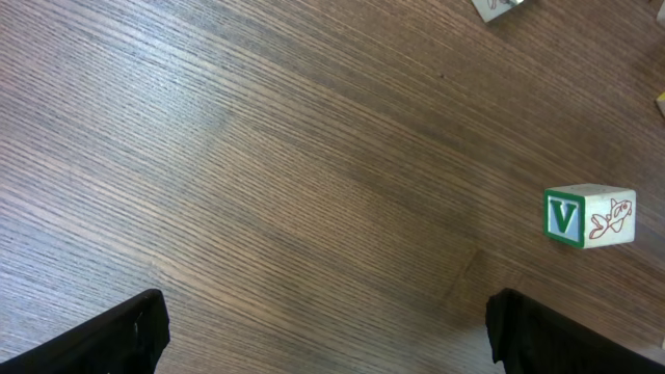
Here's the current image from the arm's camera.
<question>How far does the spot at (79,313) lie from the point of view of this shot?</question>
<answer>18.2cm.</answer>
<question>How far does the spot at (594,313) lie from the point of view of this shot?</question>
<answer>22.3cm.</answer>
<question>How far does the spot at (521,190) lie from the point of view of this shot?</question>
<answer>20.5cm.</answer>
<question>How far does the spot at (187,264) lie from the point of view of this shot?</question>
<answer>18.6cm.</answer>
